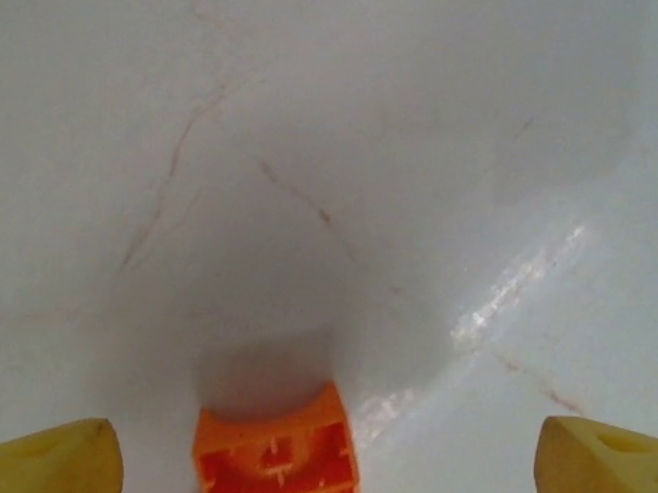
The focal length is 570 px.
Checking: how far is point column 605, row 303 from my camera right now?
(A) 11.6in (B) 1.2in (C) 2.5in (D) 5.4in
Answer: D
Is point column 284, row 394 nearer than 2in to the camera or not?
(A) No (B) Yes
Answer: A
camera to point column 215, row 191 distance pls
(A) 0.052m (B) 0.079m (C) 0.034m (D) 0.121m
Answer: D
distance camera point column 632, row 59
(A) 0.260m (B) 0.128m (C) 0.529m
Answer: B
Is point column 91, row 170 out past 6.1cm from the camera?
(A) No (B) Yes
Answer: B
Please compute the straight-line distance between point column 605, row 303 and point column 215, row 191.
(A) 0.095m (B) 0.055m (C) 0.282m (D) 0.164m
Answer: A
